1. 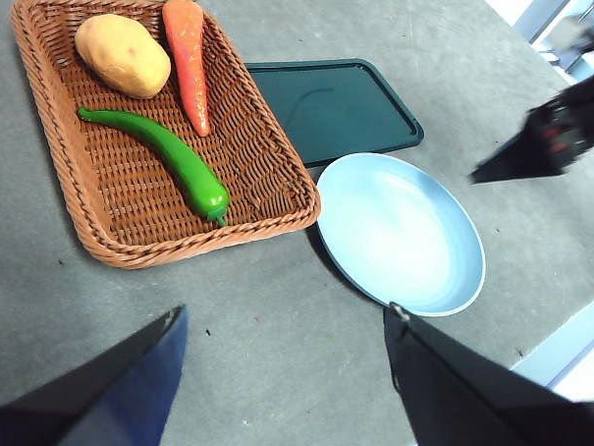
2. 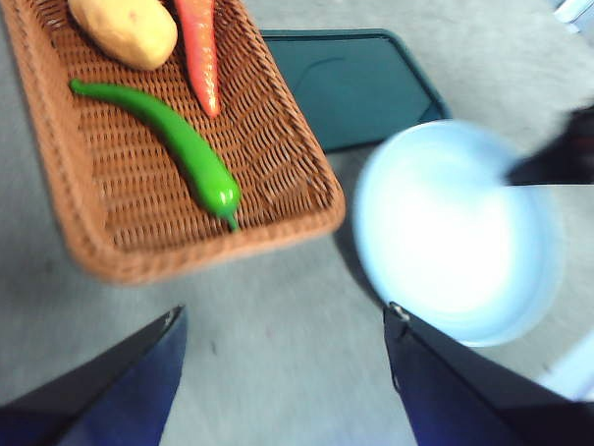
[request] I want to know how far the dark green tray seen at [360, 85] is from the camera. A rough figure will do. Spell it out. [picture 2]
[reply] Fifty-one centimetres.
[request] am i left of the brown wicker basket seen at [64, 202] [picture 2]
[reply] No.
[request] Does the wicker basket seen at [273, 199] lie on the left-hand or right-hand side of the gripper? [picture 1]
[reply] Left.
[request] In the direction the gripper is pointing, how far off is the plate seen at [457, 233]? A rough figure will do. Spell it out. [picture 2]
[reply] Thirty centimetres.
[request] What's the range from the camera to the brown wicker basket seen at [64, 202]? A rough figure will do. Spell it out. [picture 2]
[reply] Twenty-six centimetres.
